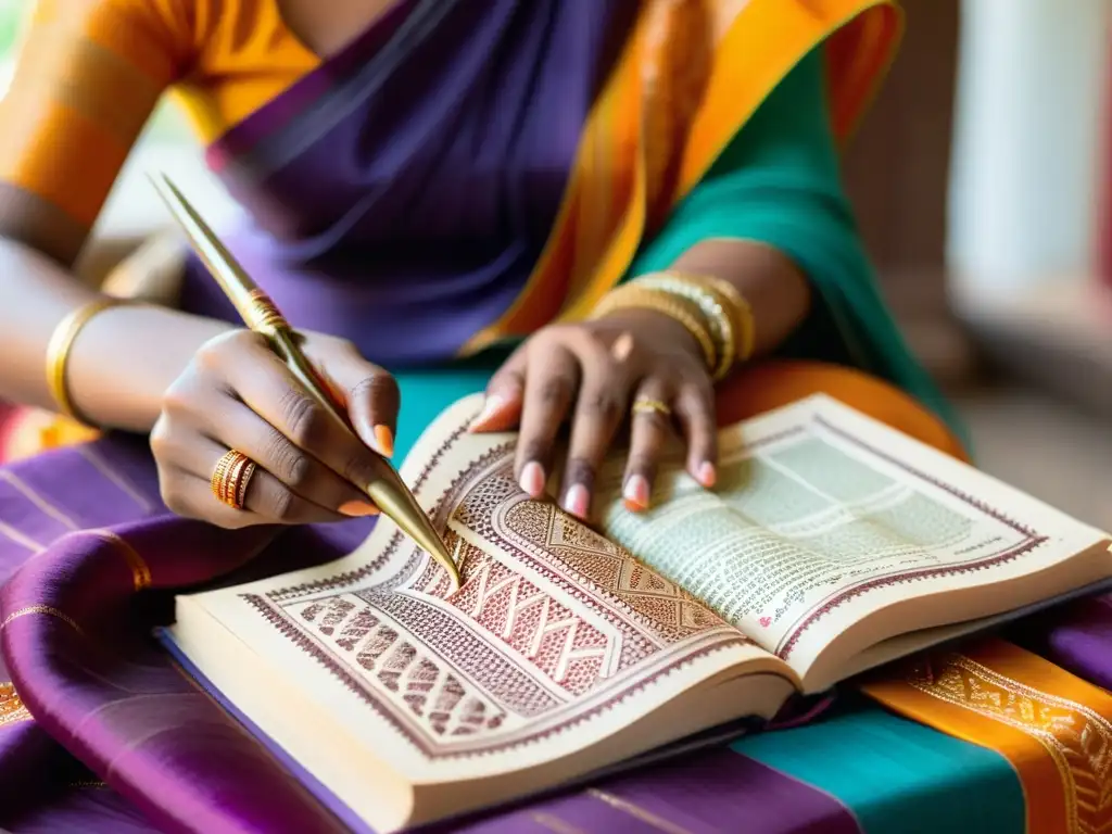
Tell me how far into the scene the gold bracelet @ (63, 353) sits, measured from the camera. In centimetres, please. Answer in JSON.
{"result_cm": 71.4}
